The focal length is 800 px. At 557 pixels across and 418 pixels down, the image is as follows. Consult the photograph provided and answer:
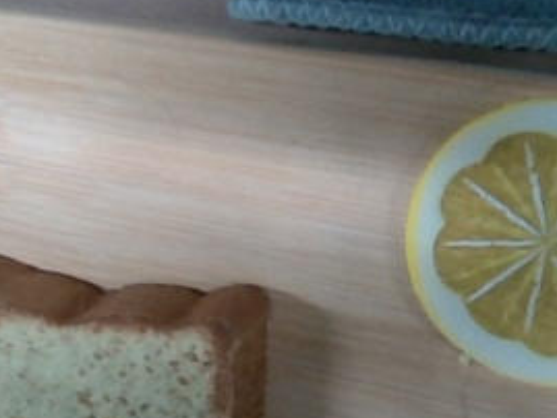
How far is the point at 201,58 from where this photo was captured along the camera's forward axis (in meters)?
0.172

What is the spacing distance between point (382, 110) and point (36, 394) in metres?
0.105

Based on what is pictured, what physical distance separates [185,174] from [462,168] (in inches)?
2.42

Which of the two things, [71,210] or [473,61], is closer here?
[473,61]

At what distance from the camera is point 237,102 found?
0.172 metres

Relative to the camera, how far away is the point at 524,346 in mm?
164

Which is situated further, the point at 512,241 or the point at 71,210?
the point at 71,210

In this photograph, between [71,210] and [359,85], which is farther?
[71,210]

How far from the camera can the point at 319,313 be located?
18.0 cm

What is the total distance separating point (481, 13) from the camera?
159mm

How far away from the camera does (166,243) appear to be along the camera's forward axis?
18.8 cm

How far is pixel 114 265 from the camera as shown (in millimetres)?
194

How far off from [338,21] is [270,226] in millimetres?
47

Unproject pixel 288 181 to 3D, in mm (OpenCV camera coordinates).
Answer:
(2, -6, 173)

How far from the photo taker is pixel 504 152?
0.508ft

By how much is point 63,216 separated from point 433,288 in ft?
0.295

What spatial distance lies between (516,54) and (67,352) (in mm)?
118

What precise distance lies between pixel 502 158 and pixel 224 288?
0.069 meters

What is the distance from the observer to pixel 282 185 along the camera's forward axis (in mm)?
174

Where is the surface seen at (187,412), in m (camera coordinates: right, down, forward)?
(-0.020, 0.045, 0.178)

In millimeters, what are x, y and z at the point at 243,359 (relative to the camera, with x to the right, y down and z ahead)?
(-8, 33, 175)
